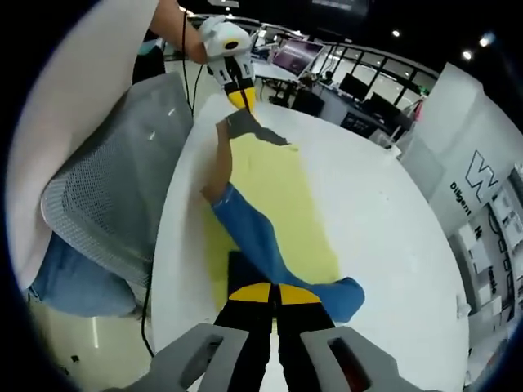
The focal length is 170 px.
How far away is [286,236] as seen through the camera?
0.891 ft

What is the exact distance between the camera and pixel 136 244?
0.556 feet

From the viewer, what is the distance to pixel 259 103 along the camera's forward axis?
25.19 inches

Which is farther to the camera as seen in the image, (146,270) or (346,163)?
(346,163)

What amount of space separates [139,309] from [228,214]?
172 mm

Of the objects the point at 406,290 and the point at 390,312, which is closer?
the point at 390,312

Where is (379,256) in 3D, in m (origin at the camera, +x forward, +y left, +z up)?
(0.316, -0.238, -0.116)

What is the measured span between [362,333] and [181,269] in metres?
0.300

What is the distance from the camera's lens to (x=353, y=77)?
2.051 meters

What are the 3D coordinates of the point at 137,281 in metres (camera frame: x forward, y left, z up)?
(0.148, 0.162, -0.095)

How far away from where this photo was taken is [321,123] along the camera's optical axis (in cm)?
71.6

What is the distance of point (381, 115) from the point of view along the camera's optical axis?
2200 mm

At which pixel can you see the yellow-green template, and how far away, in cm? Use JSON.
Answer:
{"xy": [286, 208], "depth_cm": 30.3}

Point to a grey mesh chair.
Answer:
[111,212]

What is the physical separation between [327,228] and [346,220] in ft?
0.216

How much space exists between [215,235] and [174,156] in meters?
0.195

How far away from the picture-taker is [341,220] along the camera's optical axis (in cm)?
34.7

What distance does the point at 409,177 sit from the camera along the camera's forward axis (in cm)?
81.4

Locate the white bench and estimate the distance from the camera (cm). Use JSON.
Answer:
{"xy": [384, 236], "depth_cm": 36.4}

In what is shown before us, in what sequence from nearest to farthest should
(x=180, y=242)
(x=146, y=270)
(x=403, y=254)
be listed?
(x=146, y=270), (x=180, y=242), (x=403, y=254)
